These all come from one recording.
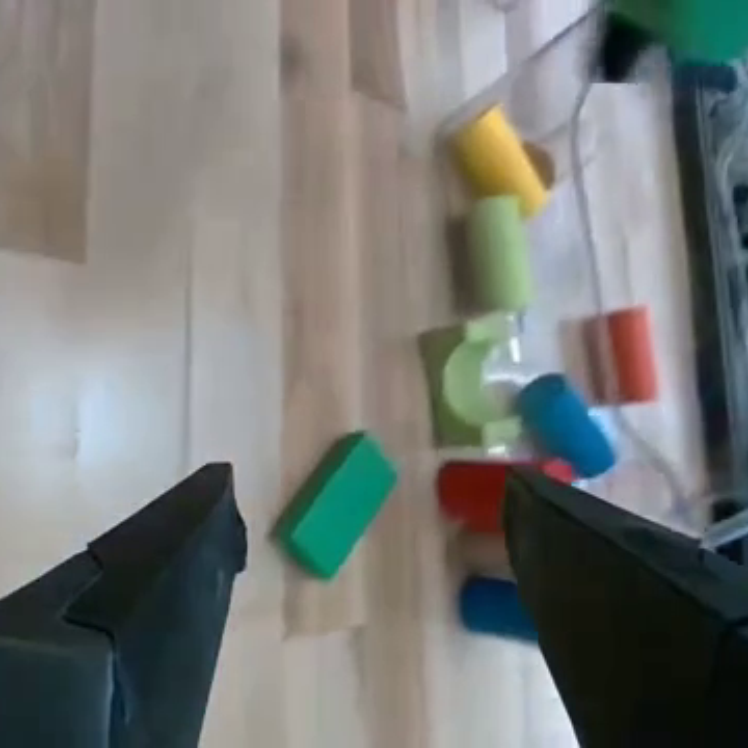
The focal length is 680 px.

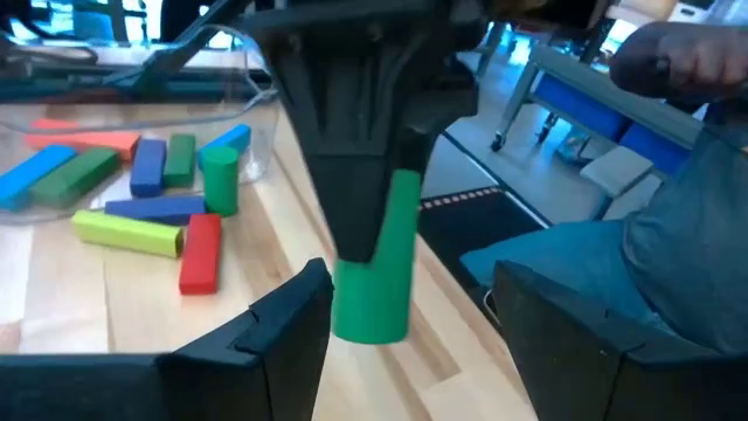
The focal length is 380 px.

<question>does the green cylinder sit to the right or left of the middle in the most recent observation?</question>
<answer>left</answer>
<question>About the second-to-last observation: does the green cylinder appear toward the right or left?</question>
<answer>right</answer>
